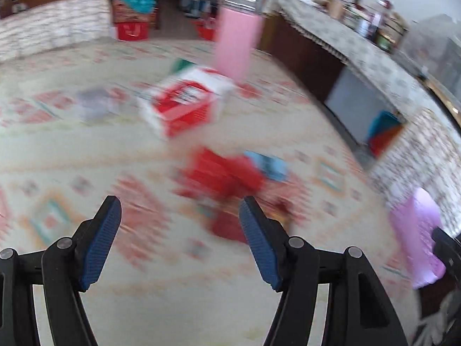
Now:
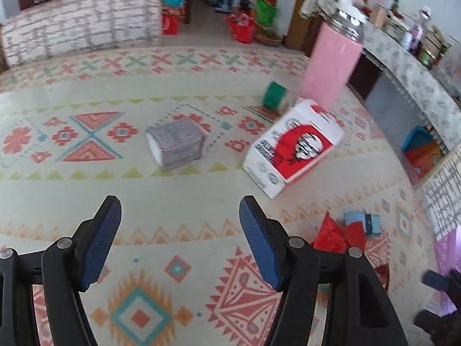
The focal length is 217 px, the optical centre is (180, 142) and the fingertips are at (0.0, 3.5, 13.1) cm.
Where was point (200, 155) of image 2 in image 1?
[111, 112]
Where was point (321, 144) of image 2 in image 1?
[203, 94]
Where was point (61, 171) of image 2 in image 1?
[19, 129]
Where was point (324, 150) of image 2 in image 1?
[208, 99]
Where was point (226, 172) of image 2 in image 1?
[129, 123]
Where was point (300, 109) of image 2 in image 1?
[189, 71]
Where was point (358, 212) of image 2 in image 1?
[252, 152]
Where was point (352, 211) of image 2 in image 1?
[246, 152]
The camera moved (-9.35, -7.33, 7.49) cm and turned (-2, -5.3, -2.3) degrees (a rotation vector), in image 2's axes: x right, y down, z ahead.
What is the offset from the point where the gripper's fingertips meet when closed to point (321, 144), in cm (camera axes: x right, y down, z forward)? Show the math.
Match in image 1: (203, 94)
Lens distortion: too large to triangulate
Estimated depth: about 19.2 cm
Right of the camera: about 14.7 cm
Down from the camera: about 0.2 cm
Offset = (right, down, depth) - fingertips = (14.7, 0.2, 19.2) - (0.0, 3.5, 13.1) = (14.7, -3.3, 6.1) cm
Is that point where the fingertips would close? no
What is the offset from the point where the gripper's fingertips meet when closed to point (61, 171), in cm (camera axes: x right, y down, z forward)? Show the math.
Match in image 1: (19, 129)
Lens distortion: too large to triangulate
Estimated depth: about 22.3 cm
Right of the camera: about -13.9 cm
Down from the camera: about 3.3 cm
Offset = (right, down, depth) - fingertips = (-13.9, 3.3, 22.3) - (0.0, 3.5, 13.1) = (-13.9, -0.2, 9.2) cm
Is that point where the fingertips would close? no
